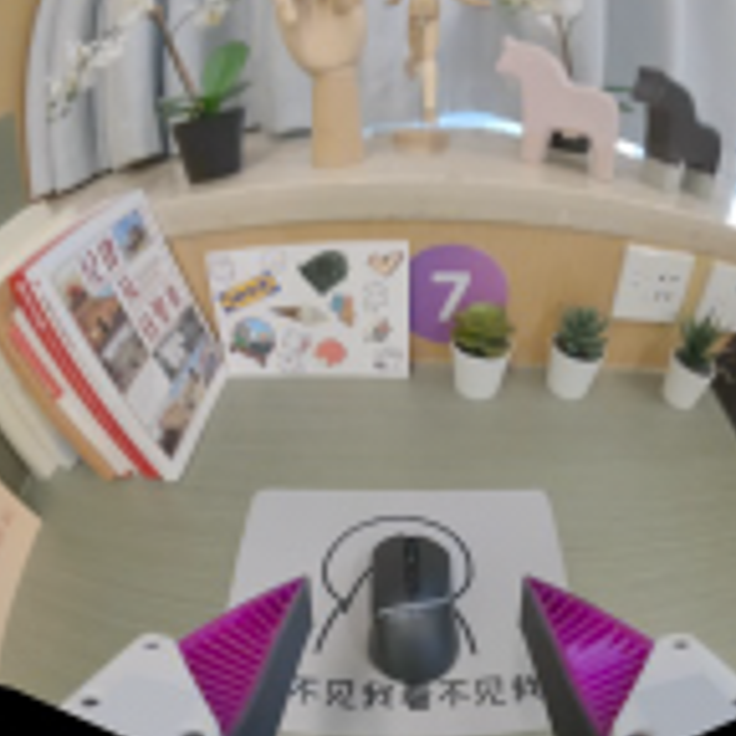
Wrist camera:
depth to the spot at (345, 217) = 403 mm.
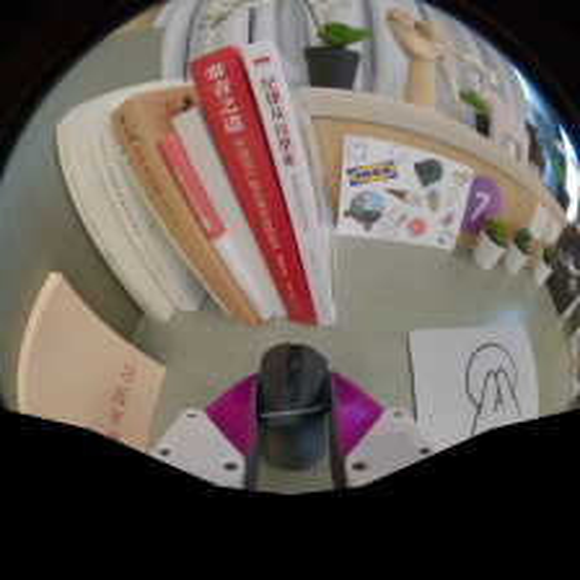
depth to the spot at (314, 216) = 135 mm.
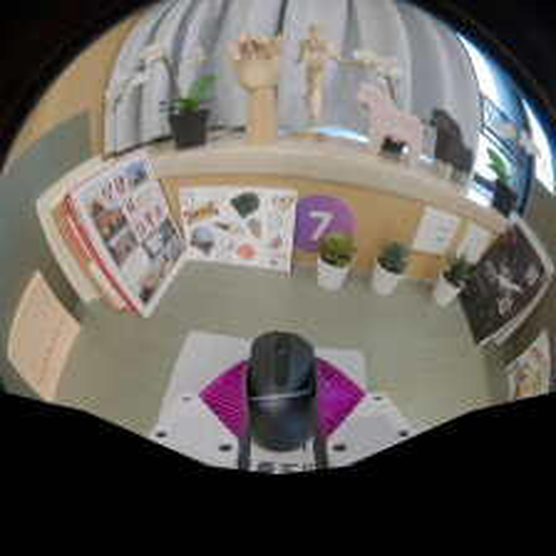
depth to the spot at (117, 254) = 246 mm.
